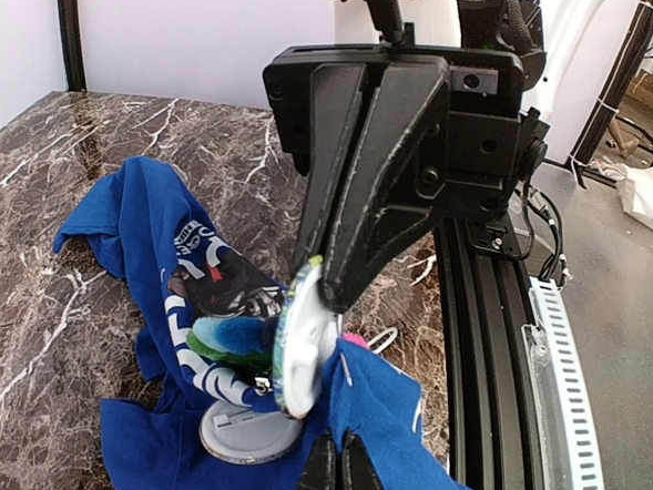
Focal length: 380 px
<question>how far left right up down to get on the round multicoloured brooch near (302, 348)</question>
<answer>The move is 0.7 centimeters to the left and 3.0 centimeters up.</answer>
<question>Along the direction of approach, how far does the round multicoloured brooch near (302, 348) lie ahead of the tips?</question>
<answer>0.9 centimeters from the fingertips.</answer>
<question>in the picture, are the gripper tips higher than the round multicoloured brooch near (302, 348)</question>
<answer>No.</answer>
